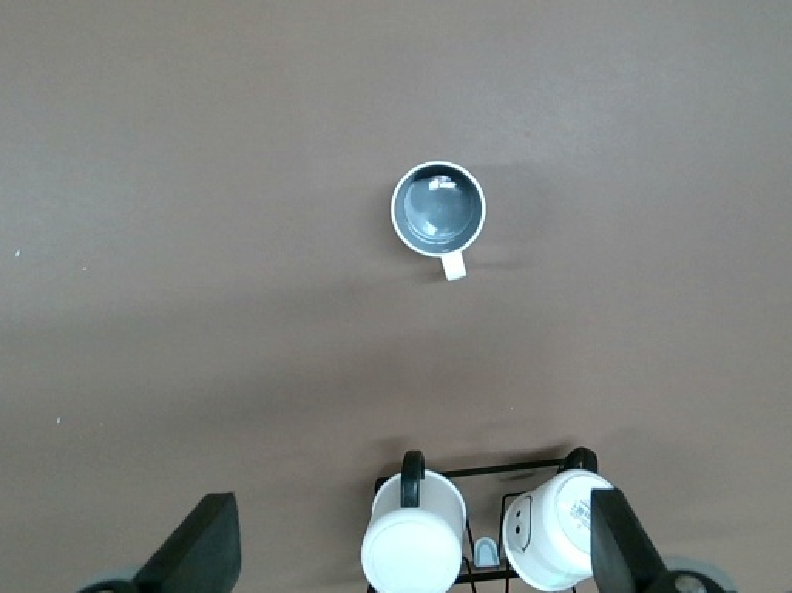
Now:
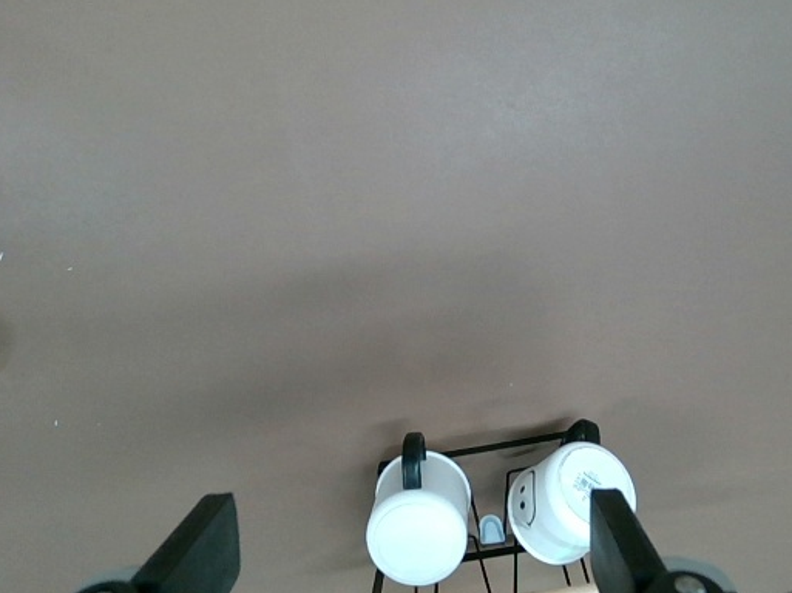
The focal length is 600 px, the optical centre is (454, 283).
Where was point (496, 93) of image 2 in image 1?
[513, 121]
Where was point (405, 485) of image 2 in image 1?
[402, 503]
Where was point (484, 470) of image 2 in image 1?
[480, 492]
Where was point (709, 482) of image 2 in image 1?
[704, 517]
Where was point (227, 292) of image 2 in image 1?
[237, 301]
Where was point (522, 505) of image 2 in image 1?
[517, 530]
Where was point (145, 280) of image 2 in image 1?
[158, 284]
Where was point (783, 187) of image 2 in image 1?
[790, 228]
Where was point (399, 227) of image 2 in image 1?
[410, 247]
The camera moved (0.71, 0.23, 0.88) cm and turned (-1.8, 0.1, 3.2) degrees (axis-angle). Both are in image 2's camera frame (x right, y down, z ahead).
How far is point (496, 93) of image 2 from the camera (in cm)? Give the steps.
Match in image 1: (513, 121)
Lens distortion: small
Corrected for the turn = (513, 121) rotated by (1.8, -0.1, -3.2) degrees = (503, 98)
Parallax in x = 503 - 496 = 7 px, too small to triangulate
Depth ~ 58.0 cm
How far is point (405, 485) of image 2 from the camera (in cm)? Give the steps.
Match in image 1: (402, 503)
Lens distortion: small
Corrected for the turn = (402, 503) rotated by (1.8, -0.1, -3.2) degrees = (413, 484)
Parallax in x = 413 - 405 = 8 px, too small to triangulate
Depth ~ 52.3 cm
